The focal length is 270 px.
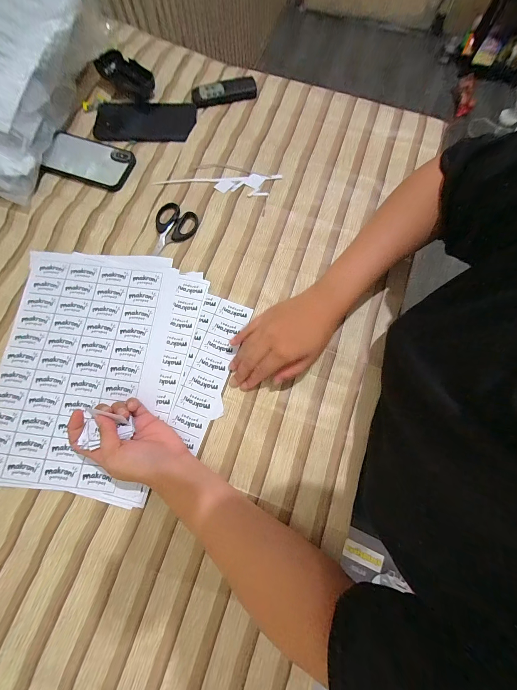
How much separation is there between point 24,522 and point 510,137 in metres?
0.652

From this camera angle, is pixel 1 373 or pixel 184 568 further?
pixel 1 373

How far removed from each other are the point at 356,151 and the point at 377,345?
33.7cm

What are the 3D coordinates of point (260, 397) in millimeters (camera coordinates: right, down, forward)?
(3, 68, 346)

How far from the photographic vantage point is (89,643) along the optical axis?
281mm

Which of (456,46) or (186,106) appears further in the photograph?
(456,46)

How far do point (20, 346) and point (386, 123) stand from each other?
0.674 m

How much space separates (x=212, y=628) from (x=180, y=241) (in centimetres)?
47.3

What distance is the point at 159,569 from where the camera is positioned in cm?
29.6

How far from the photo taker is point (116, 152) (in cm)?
42.6

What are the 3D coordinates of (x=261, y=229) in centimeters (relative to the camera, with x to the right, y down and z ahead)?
(0.5, -17.6, 40.7)

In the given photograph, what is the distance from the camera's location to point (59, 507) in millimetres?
317

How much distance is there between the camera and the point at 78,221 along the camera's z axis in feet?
1.348

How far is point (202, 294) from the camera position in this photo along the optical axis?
1.228ft

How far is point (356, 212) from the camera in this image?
16.36 inches

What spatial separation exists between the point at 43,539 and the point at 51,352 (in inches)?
8.68

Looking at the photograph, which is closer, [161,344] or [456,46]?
[161,344]

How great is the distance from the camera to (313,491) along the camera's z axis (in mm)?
316

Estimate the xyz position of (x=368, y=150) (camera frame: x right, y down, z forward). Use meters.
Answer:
(0.186, -0.329, 0.451)

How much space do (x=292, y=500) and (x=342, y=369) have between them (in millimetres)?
171

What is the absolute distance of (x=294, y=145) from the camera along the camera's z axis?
44.2 centimetres

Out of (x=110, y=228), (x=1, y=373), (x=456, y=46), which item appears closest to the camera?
(x=1, y=373)

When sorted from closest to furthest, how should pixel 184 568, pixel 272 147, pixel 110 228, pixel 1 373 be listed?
1. pixel 184 568
2. pixel 1 373
3. pixel 110 228
4. pixel 272 147
